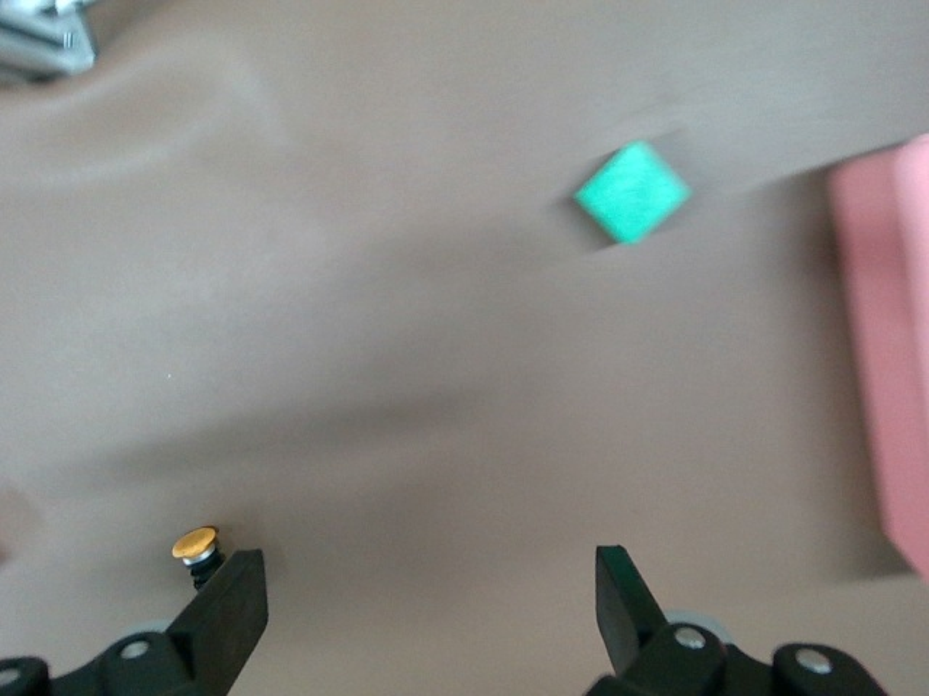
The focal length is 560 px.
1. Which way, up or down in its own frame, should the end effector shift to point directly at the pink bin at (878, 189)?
up
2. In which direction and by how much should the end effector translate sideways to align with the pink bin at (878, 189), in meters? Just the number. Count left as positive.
-0.266
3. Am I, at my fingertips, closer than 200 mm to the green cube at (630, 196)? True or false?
False.
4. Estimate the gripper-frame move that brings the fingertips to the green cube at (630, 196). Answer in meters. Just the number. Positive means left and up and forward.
(-0.119, 0.136, 0.218)
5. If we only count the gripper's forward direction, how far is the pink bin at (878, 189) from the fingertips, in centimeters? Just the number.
19.4
